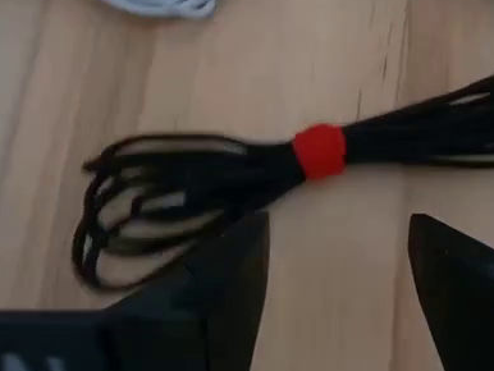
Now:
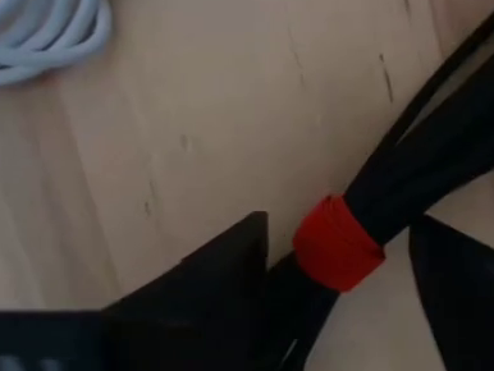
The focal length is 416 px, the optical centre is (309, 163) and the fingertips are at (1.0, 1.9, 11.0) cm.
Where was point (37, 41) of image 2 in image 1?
out of view
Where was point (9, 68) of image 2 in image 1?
[154, 6]
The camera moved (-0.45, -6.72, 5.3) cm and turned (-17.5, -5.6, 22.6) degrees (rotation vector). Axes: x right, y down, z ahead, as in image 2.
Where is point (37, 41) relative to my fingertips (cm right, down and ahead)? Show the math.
In image 1: out of view, so can't triangulate
Depth ≈ 11.1 cm
Right of the camera = (x - centre x) × depth / focal length = (37 - 309) × 11.1 / 416 = -7.3 cm
Down from the camera = (y - centre y) × depth / focal length = (41 - 163) × 11.1 / 416 = -3.3 cm
Offset = (right, down, depth) - fingertips = (-7.3, -3.3, 11.1) - (1.0, 1.9, 11.0) = (-8.3, -5.2, 0.1) cm
If I closed now, would that point be between the fingertips? no
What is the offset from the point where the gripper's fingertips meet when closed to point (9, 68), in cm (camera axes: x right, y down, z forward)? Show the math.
In image 1: (154, 6)
Lens distortion: small
With the camera's turn undone = (154, 6) rotated by (17.5, 5.6, -22.6) degrees = (99, -71)
Parallax in y = -71 - 68 = -139 px
Pixels from centre = -71 - 163 = -234 px
Depth = (focal length × move down - pixels from centre × move ahead) / parallax = (416 × (-6.72) - (-234) × 5.3) / (-139) = (-2795.52 - (-1240.2)) / (-139) = -1555.32 / (-139) = 11.2 cm
Right of the camera = (x - centre x) × depth / focal length = (9 - 309) × 11.2 / 416 = -8.1 cm
Down from the camera = (y - centre y) × depth / focal length = (68 - 163) × 11.2 / 416 = -2.6 cm
Offset = (right, down, depth) - fingertips = (-8.1, -2.6, 11.2) - (1.0, 1.9, 11.0) = (-9.1, -4.5, 0.2) cm
If I closed now, would that point be between the fingertips? no
